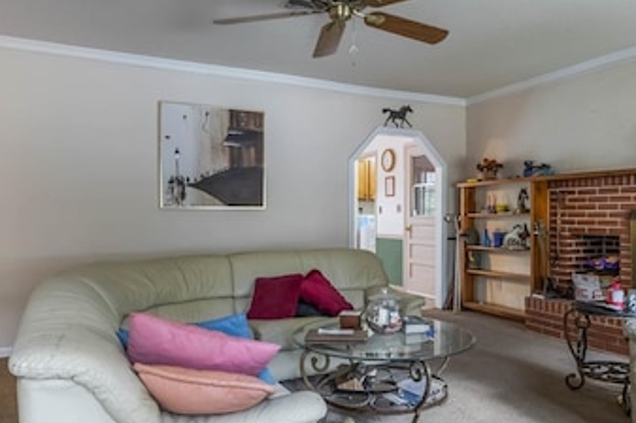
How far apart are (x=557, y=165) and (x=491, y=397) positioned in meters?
2.74

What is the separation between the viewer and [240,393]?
180cm

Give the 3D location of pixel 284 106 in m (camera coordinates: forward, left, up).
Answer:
(5.40, 0.31, 1.03)

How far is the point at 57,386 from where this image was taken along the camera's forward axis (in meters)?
1.57

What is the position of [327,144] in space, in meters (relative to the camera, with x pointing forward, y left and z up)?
(5.62, -0.12, 0.69)

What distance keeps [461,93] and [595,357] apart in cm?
324

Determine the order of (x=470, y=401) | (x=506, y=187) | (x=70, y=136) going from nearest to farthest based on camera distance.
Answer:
(x=470, y=401) < (x=70, y=136) < (x=506, y=187)

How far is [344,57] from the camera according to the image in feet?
15.4

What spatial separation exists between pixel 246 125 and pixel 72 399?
3.85 m

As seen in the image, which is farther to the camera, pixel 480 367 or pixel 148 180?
pixel 148 180

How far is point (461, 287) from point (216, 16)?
13.0 feet

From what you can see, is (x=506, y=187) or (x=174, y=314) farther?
(x=506, y=187)

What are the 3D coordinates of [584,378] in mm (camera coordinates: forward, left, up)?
(3383, -1749, -1094)

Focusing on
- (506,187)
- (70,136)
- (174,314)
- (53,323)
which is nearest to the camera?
(53,323)

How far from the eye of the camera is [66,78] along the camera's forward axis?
4580 mm

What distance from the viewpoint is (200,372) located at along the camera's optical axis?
181cm

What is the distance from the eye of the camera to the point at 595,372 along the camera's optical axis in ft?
11.1

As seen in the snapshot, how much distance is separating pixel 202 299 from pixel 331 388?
122 cm

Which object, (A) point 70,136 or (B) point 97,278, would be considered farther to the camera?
(A) point 70,136

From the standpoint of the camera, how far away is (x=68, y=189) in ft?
15.1

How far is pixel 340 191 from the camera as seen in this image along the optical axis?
5.68 meters

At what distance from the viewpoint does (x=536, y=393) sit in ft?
10.7

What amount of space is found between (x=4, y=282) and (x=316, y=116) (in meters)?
3.07
